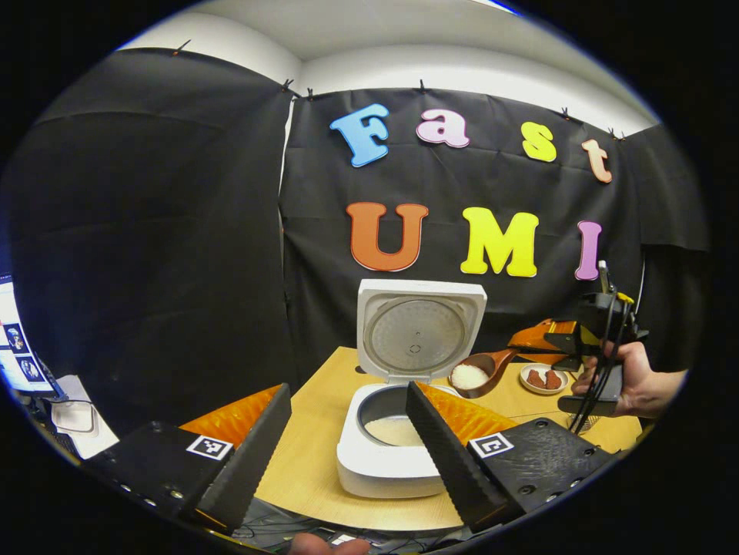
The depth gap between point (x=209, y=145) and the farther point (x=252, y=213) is 10.1 inches.
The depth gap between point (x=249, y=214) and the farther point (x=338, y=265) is 6.8 inches.
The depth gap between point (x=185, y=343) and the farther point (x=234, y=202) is 6.1 inches.
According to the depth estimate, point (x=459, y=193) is 35.7 inches from the camera.
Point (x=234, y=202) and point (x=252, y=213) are 3.9 inches apart.
